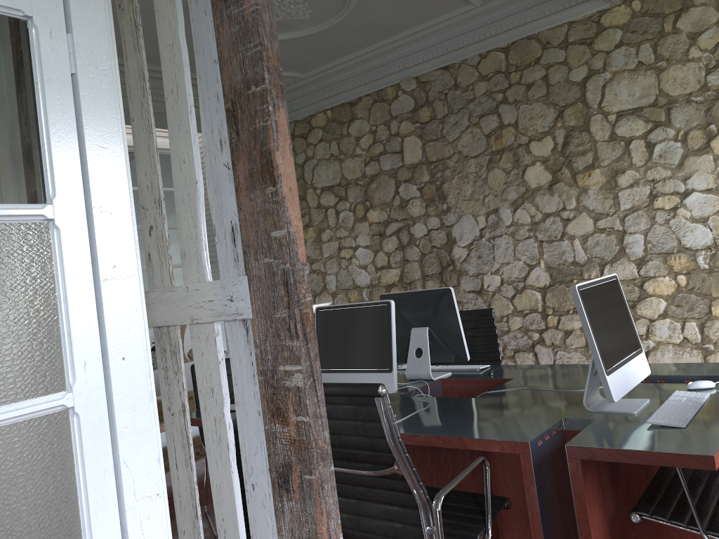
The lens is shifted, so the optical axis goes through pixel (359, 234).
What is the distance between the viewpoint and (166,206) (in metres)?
5.15

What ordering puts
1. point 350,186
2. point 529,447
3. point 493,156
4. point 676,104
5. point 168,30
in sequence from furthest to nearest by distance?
point 350,186, point 493,156, point 676,104, point 529,447, point 168,30

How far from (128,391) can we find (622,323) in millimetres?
1827

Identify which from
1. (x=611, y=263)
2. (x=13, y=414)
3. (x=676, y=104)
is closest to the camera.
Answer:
(x=13, y=414)

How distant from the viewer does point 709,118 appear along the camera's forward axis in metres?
3.53

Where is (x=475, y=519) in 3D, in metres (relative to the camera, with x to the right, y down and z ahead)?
(0.40, 0.98, 2.15)

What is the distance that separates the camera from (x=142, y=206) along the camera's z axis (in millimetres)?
2043

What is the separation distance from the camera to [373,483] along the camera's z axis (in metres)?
2.02

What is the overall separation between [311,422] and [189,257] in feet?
2.11

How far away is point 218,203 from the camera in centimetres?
180

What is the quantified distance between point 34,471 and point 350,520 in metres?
1.12

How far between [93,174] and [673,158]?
3.30m

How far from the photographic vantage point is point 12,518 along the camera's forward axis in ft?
4.25

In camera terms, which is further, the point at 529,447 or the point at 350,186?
the point at 350,186

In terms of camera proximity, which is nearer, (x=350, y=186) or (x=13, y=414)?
(x=13, y=414)

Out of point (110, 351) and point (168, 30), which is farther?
point (168, 30)

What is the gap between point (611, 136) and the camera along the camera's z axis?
388cm

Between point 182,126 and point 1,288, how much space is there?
0.75 m

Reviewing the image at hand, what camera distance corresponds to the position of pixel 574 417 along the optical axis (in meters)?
2.26

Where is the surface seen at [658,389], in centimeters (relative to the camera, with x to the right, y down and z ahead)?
(121, 62, 251)

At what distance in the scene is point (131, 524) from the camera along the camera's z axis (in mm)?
1464

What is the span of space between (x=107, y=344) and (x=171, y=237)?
12.5 feet

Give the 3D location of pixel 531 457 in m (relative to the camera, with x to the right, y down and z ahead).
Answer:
(0.57, 0.73, 2.05)
